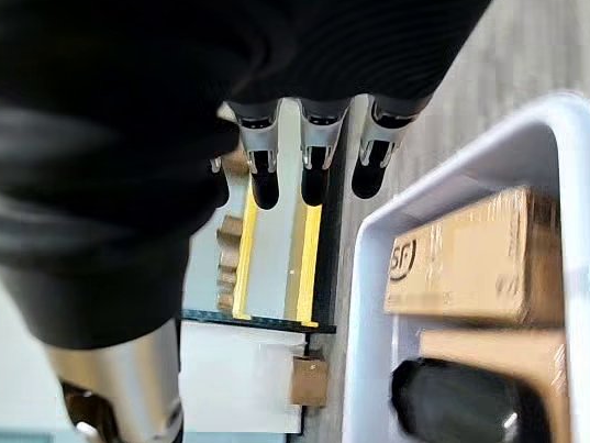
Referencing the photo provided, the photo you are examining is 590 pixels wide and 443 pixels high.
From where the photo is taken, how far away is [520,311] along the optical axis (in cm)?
26.3

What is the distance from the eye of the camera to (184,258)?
0.220ft

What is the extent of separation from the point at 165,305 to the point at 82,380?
0.067 feet

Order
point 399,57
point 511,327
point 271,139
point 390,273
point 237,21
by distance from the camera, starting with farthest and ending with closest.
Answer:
point 390,273 > point 511,327 > point 271,139 > point 399,57 > point 237,21

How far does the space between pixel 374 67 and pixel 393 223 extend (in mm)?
394

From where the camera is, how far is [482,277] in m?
0.306

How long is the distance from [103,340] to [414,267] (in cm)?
39.5

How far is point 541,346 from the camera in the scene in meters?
0.267

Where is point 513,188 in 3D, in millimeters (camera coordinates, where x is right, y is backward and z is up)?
(191, -314, 28)

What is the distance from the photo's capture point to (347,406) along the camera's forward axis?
0.458m

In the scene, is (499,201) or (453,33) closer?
(453,33)

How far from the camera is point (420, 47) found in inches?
2.91

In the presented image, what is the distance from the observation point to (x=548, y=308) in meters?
0.263

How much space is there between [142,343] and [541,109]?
29.7 cm

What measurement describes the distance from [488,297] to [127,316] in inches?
12.13

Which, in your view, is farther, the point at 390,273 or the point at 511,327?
the point at 390,273

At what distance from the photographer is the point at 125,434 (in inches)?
2.69

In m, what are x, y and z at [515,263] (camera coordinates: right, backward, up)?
(0.173, -0.276, -0.033)

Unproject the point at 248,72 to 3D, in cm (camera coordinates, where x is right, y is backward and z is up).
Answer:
(-0.8, -6.3, 2.6)

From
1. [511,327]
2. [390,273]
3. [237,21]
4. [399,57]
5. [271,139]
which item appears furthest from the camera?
[390,273]

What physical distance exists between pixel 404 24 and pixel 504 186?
30.2 centimetres

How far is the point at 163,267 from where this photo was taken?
0.060 metres

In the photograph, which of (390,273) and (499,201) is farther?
(390,273)
